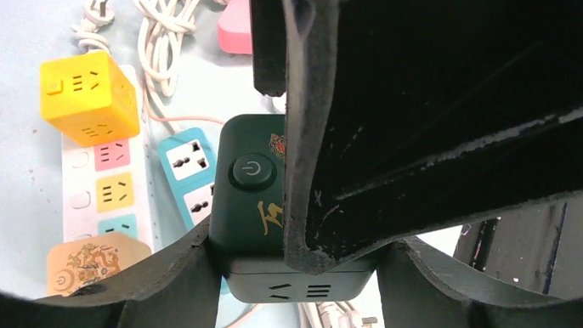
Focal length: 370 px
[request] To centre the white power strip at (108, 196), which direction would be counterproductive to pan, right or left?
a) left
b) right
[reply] b)
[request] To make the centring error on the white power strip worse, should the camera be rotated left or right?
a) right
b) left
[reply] a)
